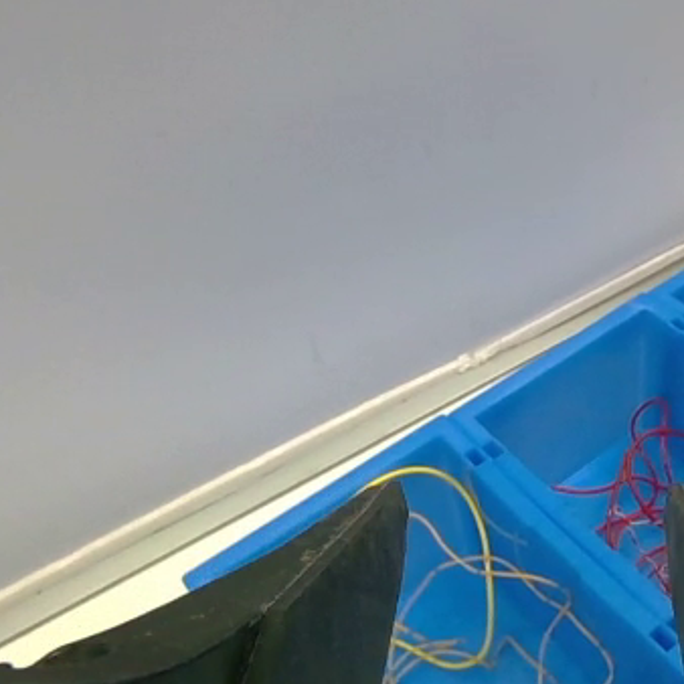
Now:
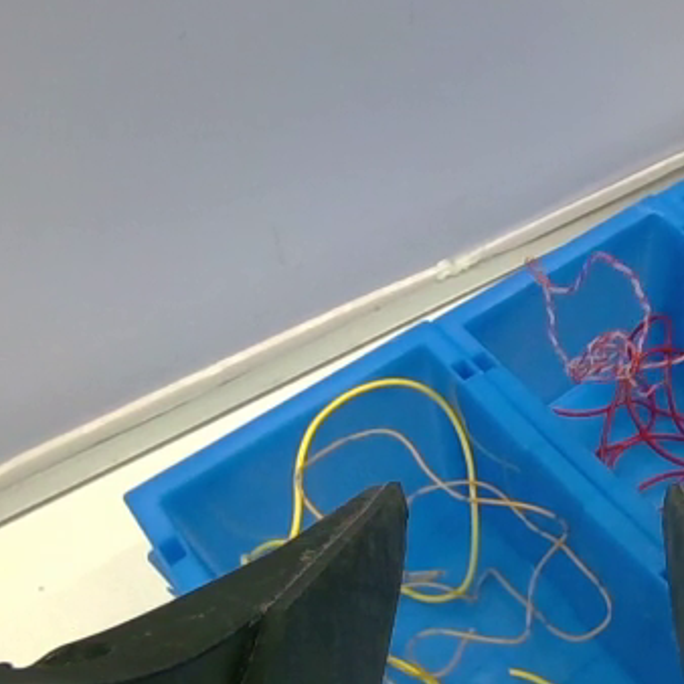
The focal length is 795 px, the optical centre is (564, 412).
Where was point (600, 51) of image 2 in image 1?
[597, 164]
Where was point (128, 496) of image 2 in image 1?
[186, 577]
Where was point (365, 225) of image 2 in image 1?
[391, 327]
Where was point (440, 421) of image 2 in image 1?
[457, 503]
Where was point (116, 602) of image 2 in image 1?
hidden
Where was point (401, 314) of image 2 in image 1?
[425, 406]
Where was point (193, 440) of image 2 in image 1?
[240, 525]
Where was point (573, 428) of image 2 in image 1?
[582, 504]
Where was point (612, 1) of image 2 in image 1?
[605, 122]
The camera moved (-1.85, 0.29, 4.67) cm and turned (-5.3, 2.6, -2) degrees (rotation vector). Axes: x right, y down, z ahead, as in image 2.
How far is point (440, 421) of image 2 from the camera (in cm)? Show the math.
Same point in image 1: (457, 503)
Lens distortion: small
With the camera's turn undone = (457, 503) rotated by (5.3, -2.6, 2) degrees = (419, 425)
Shift in x = 419 - 440 = -21 px
Pixels from centre = 419 - 564 = -145 px
Depth = (focal length × move right - pixels from centre × move ahead) / shift = (795 × (-1.85) - (-145) × 4.67) / (-21) = (-1470.75 - (-677.15)) / (-21) = -793.6 / (-21) = 37.8 cm
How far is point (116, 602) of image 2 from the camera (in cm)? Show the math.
Same point in image 1: hidden, so can't triangulate
Estimated depth ≈ 40.4 cm
